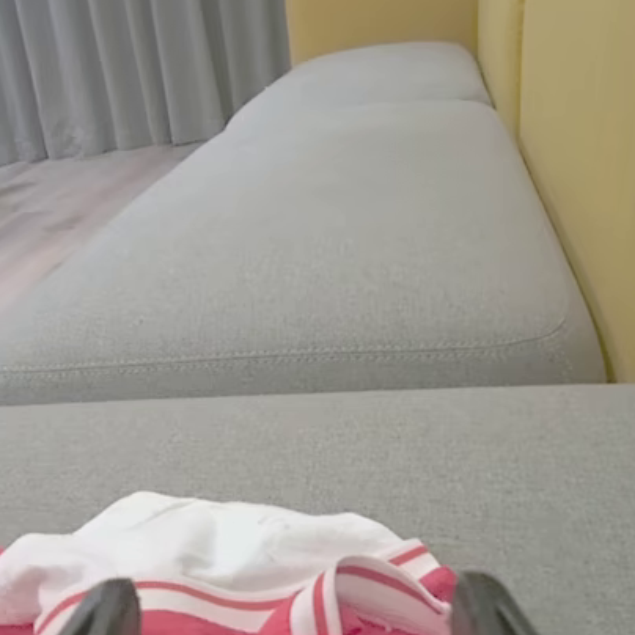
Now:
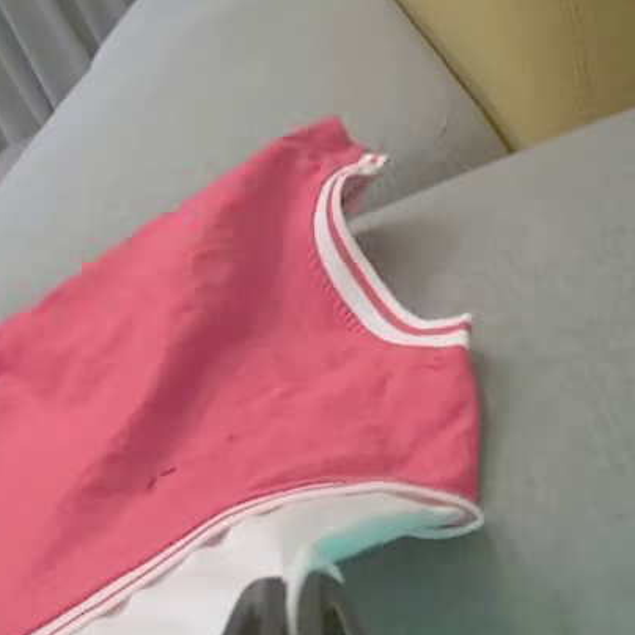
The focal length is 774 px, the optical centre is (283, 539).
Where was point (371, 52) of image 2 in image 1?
[507, 226]
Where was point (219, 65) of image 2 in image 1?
[365, 181]
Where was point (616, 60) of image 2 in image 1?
out of view
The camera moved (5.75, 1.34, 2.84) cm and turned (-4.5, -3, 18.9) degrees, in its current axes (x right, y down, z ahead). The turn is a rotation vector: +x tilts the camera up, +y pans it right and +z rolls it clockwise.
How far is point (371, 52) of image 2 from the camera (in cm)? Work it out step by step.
In image 1: (507, 226)
Lens distortion: small
Corrected for the turn = (507, 226) rotated by (4.5, 3, -18.9) degrees = (430, 82)
Parallax in x = 430 − 371 = 59 px
Pixels from centre = 430 − 283 = 147 px
Depth = (focal length × move right − pixels from centre × move ahead) / parallax = (774 × 5.75 − 147 × 2.84) / 59 = (4450.5 − 417.48) / 59 = 4033.02 / 59 = 68.4 cm
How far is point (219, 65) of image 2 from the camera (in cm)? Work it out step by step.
In image 1: (365, 181)
Lens distortion: small
Corrected for the turn = (365, 181) rotated by (4.5, 3, -18.9) degrees = (273, 90)
Parallax in x = 273 − 219 = 54 px
Pixels from centre = 273 − 283 = -10 px
Depth = (focal length × move right − pixels from centre × move ahead) / parallax = (774 × 5.75 − (-10) × 2.84) / 54 = (4450.5 − (-28.4)) / 54 = 4478.9 / 54 = 82.9 cm
